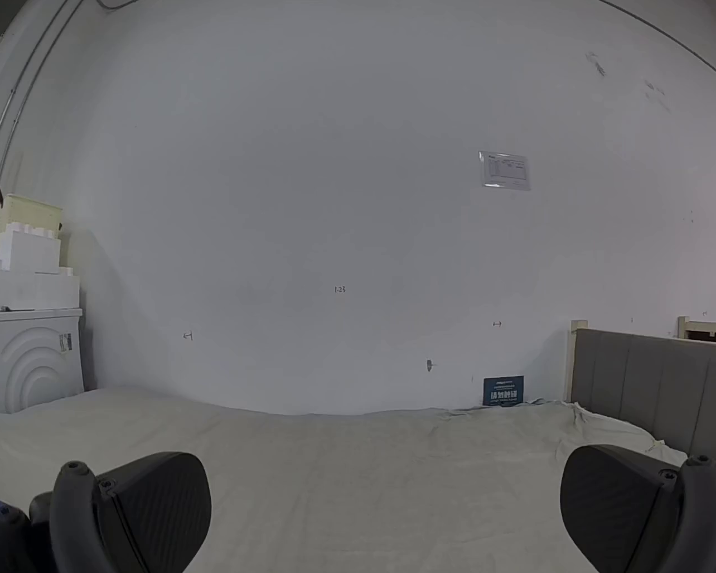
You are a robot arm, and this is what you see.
1. camera to the point at column 508, row 348 distance pls
No need to be exact.
1135 mm
2. Tell me if the point at column 502, row 141 is nearer to the camera than 800 mm.
no
3. Can you measure the point at column 508, row 348 to the point at column 502, row 141? No need to be exact.
877 mm
4. In the actual world, the point at column 637, row 146 is how far from the point at column 661, row 274? No need to be exact.
709 mm
5. how far away is the point at column 266, row 96 from the point at column 374, row 404
No need to be exact.
1373 mm
6. Camera distance of the point at column 374, row 404? No need to be exact.
1141 mm
7. From this vantage point, how far off is the point at column 266, row 96? No need to be exact.
1218 mm
